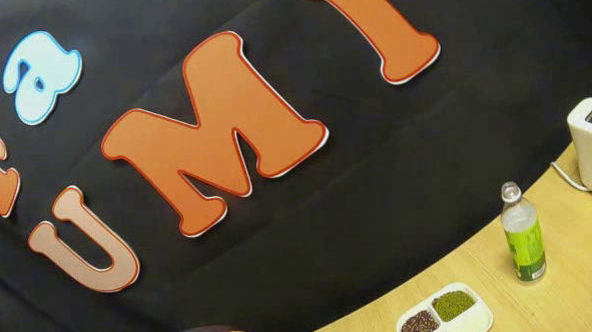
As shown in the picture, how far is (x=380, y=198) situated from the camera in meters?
0.642

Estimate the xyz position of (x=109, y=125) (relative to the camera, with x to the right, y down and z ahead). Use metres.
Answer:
(-0.375, -0.107, 0.580)

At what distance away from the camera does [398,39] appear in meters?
0.583

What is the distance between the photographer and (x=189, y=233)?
63.4 centimetres

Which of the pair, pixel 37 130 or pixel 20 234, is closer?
pixel 37 130

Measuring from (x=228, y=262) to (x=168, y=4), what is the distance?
2.096 ft

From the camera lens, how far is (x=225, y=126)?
23.33 inches

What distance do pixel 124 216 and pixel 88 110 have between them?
11.10 inches

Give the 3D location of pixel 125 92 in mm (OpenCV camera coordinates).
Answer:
(-331, -181, 571)

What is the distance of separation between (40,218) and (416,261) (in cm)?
93.4

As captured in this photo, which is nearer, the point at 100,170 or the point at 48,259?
the point at 100,170

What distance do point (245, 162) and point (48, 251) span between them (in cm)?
62.6

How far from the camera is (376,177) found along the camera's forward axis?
2.079ft

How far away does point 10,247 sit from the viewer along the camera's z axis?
65.4cm

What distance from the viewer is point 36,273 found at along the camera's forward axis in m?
0.681

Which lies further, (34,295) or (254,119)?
(34,295)

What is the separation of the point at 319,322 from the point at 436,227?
37.7cm

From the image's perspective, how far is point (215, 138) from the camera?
0.596m

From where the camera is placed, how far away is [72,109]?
56.8cm

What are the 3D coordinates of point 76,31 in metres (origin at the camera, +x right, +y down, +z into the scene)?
(-0.449, -0.369, 0.538)

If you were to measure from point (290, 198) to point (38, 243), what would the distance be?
700 mm
